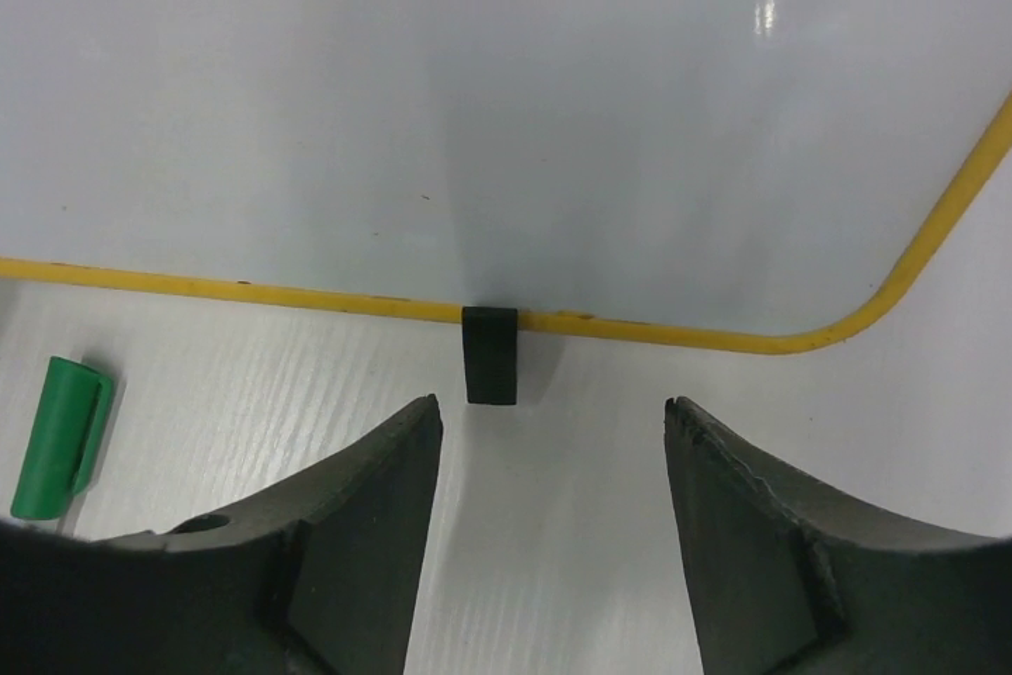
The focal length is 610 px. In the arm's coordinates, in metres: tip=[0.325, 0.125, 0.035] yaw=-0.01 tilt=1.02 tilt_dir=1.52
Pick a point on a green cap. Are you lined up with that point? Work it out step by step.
Green cap: at (78, 390)
Going straight down, the gripper lands at: (546, 409)
Error right in the picture ≈ -0.126 m
Error up in the picture ≈ 0.005 m
Picture right, in the arm's axes = (cos(yaw), sin(yaw)) = (cos(-0.01), sin(-0.01)) = (1.000, -0.010)
Picture up, in the arm's axes = (-sin(yaw), cos(yaw)) = (0.010, 1.000)
Move = error right * picture right + error up * picture up = -0.126 * (1.000, -0.010) + 0.005 * (0.010, 1.000) = (-0.126, 0.006) m
Target = tip + move = (0.325, 0.125) + (-0.126, 0.006) = (0.199, 0.131) m
Distance to move = sqrt((-0.126)^2 + 0.006^2) = 0.126 m
Lined up (within 0.02 m)? 0.126 >= 0.02, so no
